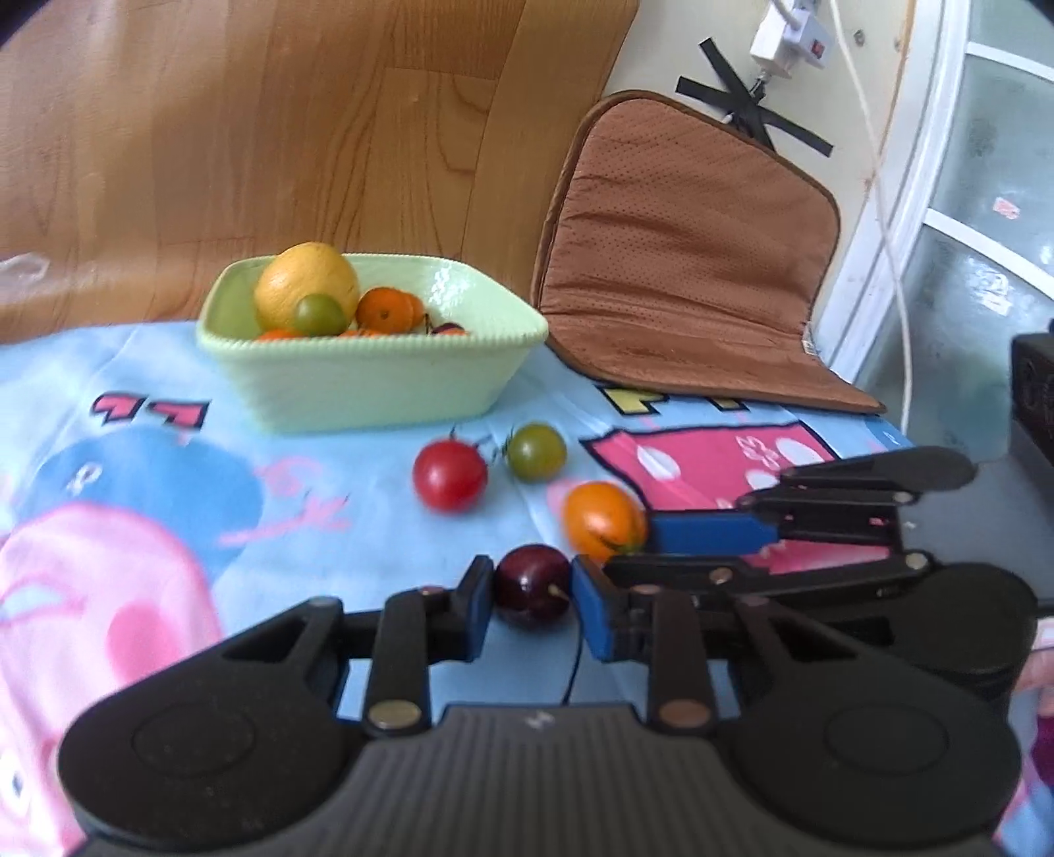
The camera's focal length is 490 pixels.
Checking the yellow citrus against the pale green bowl, the farther from the camera turns out to be the yellow citrus.
A grasp on the tomato located at (448, 468) requires a jaw opening of about 28 millimeters.
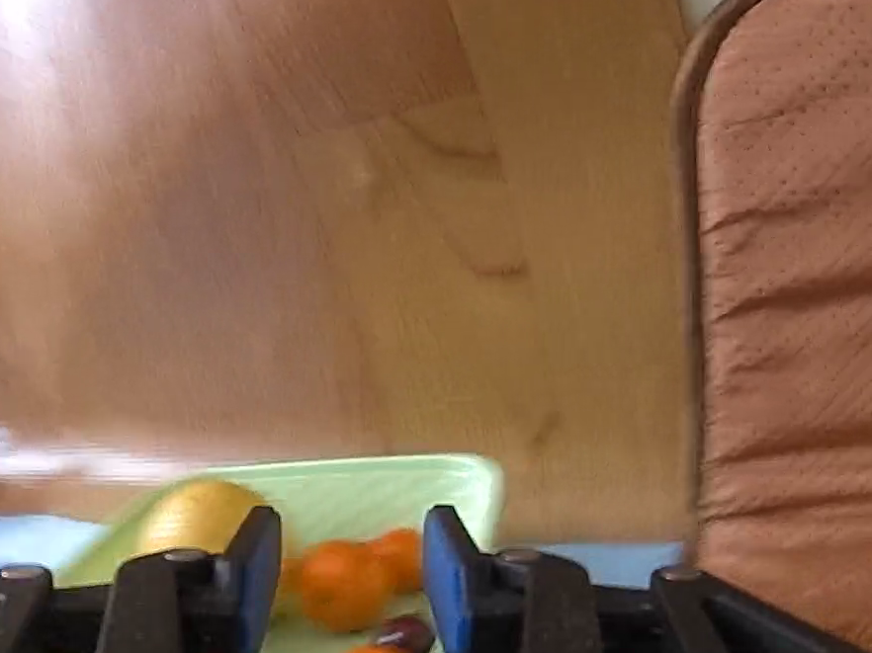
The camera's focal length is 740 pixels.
A grasp on the orange fruit located at (346, 587) requires a jaw opening of about 37 millimeters.
